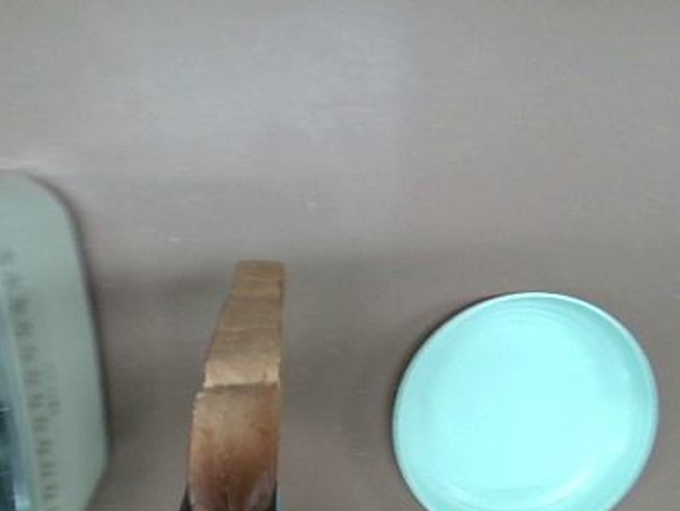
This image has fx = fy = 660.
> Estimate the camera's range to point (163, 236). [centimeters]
About 48.2 cm.
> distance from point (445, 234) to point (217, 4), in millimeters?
About 236 mm.
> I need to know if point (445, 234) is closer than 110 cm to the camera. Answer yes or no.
Yes.
